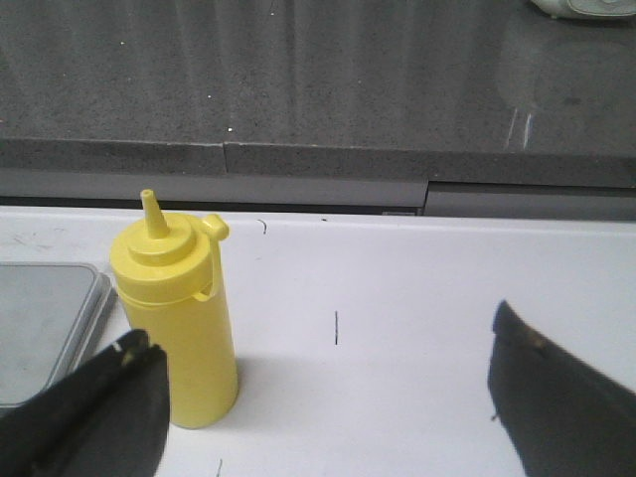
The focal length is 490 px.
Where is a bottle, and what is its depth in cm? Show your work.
Location: (185, 309)
Opposite edges: (125, 311), (226, 305)
Size in pixels = √((226 - 125)² + (311 - 305)²) = 101 px
Actual size ≈ 5.8 cm
Depth = focal length × actual size / size in pixels = 490 × 5.8 / 101 = 28.1 cm
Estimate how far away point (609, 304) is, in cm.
47.3
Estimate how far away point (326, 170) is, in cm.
52.5
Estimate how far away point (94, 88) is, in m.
0.597
